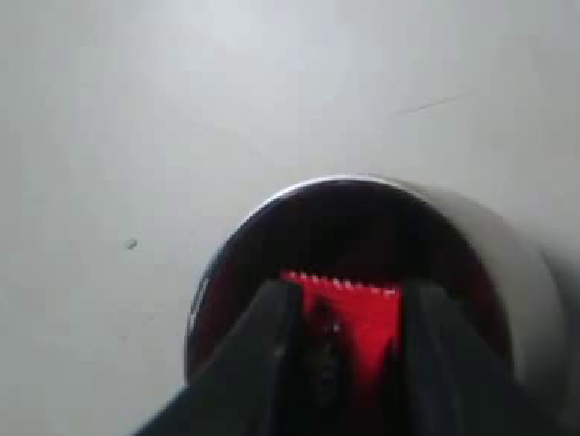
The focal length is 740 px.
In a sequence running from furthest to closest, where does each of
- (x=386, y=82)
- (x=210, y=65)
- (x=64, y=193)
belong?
(x=64, y=193) > (x=210, y=65) > (x=386, y=82)

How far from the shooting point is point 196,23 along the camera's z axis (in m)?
0.266

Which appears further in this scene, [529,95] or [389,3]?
[389,3]

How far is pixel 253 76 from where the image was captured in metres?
0.252

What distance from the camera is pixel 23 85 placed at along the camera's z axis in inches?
11.82

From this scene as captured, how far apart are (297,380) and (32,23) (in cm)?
25.6

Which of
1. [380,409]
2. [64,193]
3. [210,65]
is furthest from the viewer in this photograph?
[64,193]

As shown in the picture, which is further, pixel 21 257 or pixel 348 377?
pixel 21 257

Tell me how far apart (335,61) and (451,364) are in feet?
0.563

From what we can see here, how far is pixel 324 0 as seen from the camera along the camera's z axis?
24.3 cm

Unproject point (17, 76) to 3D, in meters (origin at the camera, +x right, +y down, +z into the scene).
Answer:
(-0.107, -0.057, 0.302)

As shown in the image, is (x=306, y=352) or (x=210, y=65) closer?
(x=306, y=352)

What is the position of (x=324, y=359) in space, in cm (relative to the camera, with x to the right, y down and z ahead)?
(0.4, 1.7, 9.5)

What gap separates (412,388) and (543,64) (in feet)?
0.481

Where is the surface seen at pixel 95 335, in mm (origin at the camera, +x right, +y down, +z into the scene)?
(-66, 39, 268)

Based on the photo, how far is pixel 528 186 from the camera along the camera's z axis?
0.673 ft

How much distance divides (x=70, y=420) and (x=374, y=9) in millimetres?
171

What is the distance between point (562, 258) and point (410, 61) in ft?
0.247

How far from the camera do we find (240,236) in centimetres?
15.5

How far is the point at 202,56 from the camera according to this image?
0.861 feet

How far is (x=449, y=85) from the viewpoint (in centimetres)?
21.9

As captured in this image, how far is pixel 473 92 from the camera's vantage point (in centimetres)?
21.5

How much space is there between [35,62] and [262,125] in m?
0.109
